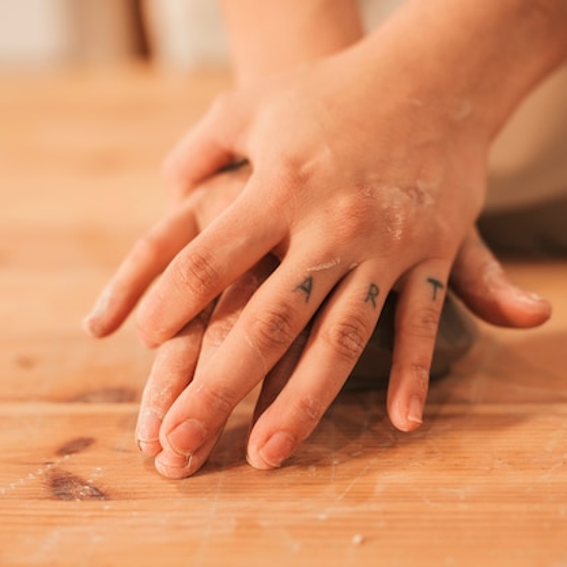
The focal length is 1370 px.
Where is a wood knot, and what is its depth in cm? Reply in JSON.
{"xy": [72, 487], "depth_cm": 52.0}
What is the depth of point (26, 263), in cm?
70.5
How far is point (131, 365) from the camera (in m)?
0.601
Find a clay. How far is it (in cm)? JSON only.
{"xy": [562, 189], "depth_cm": 66.8}
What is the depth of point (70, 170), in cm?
83.7
